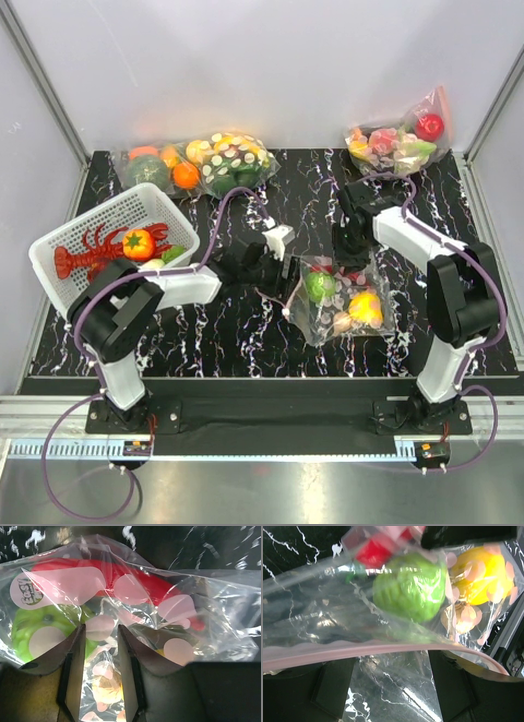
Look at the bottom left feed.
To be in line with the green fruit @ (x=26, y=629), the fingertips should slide 5.8 cm left.
